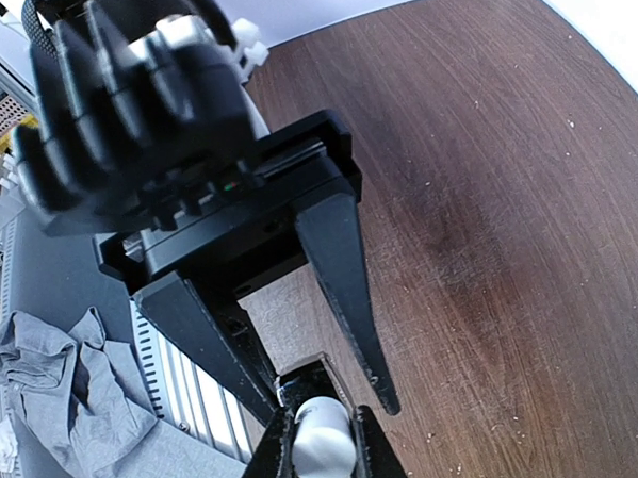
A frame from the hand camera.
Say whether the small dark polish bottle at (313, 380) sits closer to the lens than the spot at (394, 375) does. yes
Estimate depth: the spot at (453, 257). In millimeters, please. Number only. 375
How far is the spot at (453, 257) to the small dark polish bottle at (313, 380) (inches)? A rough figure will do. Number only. 12
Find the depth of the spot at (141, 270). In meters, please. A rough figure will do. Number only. 0.12
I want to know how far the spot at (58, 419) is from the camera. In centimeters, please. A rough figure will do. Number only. 33
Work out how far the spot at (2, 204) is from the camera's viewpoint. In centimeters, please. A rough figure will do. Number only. 56
